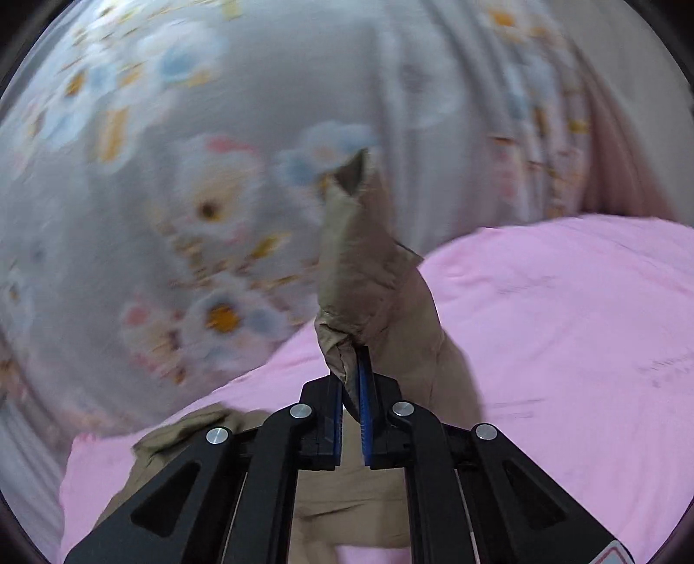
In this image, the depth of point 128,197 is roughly 301mm.
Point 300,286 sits 462mm from the camera.
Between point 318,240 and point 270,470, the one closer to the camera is point 270,470.
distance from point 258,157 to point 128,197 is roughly 227mm
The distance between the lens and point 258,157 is 351mm.
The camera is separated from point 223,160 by 337mm.
